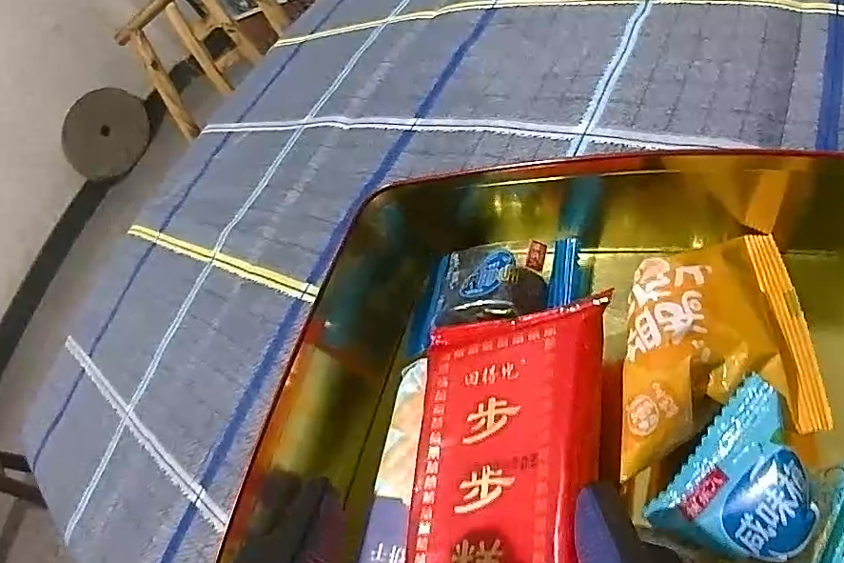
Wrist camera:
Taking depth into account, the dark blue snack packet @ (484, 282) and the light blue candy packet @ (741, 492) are 11.0 cm apart.
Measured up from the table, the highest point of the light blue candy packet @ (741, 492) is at 3.4 cm.
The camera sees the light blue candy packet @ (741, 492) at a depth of 12.1 cm.
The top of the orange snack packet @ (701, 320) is 4.1 cm above the table.
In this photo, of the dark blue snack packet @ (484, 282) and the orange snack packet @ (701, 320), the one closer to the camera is the orange snack packet.
